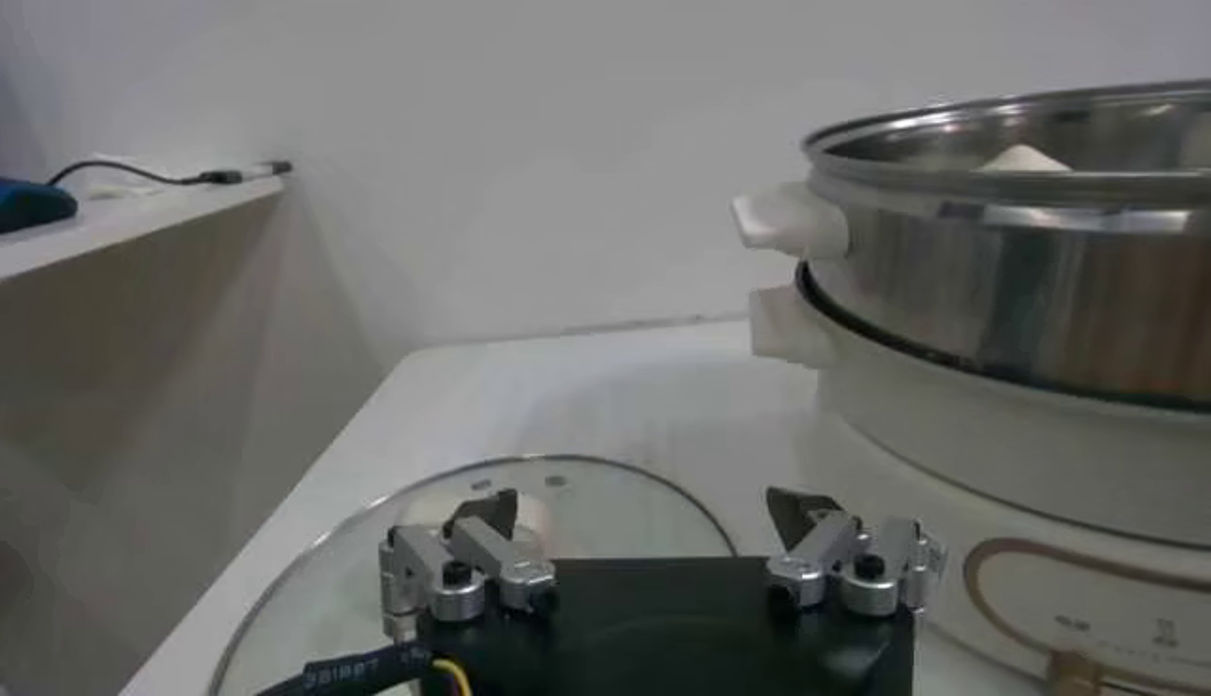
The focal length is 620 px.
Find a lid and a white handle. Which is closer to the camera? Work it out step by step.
Lid: at (619, 513), depth ≈ 39.8 cm
White handle: at (788, 220), depth ≈ 27.7 cm
Comparison: 27.7 < 39.8
Closer to the camera: white handle
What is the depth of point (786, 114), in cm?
59.3
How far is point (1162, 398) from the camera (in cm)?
19.3
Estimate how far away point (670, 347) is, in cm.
63.3
